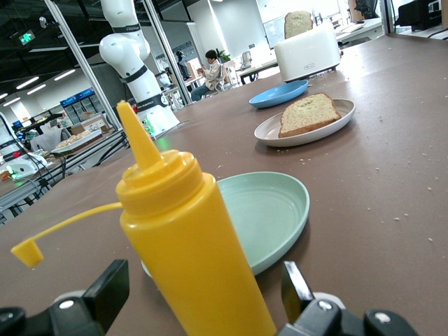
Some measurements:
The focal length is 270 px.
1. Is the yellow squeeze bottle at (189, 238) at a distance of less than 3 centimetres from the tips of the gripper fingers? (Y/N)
N
